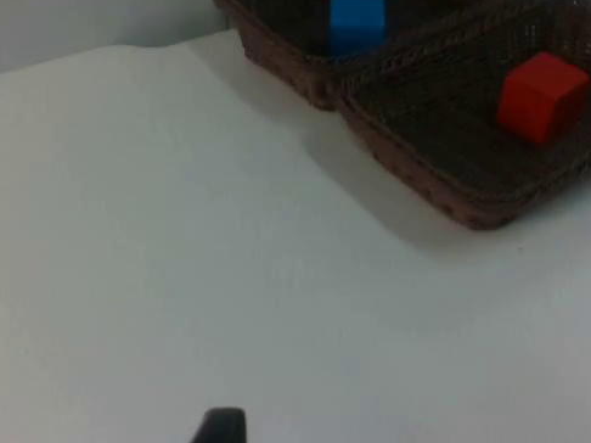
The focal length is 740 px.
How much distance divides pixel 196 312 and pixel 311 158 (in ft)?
0.623

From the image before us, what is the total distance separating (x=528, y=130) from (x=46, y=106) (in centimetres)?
43.3

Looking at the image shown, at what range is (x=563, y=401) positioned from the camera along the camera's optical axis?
47.8 cm

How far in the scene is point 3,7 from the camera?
2.285ft

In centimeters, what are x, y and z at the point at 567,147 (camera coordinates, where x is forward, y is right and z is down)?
(63.5, 22.5, -6.0)

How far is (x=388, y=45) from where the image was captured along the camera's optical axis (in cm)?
64.8

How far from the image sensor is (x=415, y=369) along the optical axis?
1.619ft

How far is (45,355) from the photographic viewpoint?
1.636 feet

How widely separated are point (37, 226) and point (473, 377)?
13.77 inches

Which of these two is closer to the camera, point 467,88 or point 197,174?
point 197,174

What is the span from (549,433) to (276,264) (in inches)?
8.60

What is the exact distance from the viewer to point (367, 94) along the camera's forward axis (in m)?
0.628

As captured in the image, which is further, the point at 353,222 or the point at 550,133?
the point at 550,133

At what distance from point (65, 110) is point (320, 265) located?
30.4cm

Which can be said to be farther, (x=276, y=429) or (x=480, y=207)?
(x=480, y=207)

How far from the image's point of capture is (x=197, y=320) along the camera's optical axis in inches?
20.52

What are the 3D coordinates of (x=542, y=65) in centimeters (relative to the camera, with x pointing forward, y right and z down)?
(63.3, 20.3, -12.8)

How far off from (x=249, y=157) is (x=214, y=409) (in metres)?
0.262

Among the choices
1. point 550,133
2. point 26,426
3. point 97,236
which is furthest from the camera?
point 550,133

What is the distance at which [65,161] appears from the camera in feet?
2.116

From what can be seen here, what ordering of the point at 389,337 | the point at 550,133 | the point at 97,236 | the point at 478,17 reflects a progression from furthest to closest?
1. the point at 478,17
2. the point at 550,133
3. the point at 97,236
4. the point at 389,337

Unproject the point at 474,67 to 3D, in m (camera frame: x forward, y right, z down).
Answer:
(0.686, 0.160, -0.138)

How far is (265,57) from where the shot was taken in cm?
69.9
